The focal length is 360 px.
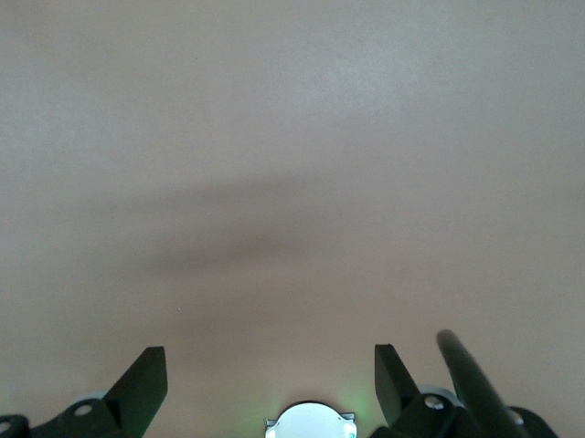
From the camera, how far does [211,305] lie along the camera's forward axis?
0.668 m

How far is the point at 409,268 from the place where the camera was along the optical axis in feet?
2.108

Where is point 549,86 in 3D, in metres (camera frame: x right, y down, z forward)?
(0.405, -0.214, 0.557)

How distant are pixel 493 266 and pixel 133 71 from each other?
2.308 ft

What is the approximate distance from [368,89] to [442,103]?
0.402 feet

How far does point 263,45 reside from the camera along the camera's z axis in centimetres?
55.3

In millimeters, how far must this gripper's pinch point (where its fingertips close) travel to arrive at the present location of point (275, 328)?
536

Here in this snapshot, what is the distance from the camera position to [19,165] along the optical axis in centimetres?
61.0

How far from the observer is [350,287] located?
0.654 metres

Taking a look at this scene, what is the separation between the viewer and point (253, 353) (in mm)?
694

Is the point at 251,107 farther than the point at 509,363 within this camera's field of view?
No

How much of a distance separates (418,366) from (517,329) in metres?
0.200

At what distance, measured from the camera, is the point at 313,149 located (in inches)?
23.32

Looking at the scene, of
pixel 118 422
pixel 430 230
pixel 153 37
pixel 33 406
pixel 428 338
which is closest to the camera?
pixel 118 422

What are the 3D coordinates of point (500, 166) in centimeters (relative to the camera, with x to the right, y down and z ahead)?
(34.6, -9.1, 59.1)

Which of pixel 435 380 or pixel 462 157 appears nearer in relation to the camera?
pixel 462 157

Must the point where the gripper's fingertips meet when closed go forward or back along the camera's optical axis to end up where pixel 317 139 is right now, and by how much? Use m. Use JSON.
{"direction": "forward", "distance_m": 0.424}

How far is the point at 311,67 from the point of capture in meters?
0.560

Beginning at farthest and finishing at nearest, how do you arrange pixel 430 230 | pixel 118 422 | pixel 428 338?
pixel 428 338 → pixel 430 230 → pixel 118 422

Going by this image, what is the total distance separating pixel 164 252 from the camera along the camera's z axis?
2.112ft

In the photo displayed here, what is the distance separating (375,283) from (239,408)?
0.386 meters

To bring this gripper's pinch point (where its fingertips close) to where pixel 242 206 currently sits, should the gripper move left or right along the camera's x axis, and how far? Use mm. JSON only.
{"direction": "left", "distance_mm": 80}

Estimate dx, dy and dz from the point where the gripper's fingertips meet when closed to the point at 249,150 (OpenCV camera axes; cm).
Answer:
(-6.6, -17.8, 43.1)

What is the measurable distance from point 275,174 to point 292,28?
230mm

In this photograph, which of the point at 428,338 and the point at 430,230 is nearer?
the point at 430,230

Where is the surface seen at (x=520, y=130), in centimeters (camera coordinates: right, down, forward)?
(37.1, -14.7, 57.5)

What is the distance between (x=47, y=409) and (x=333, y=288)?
0.650m
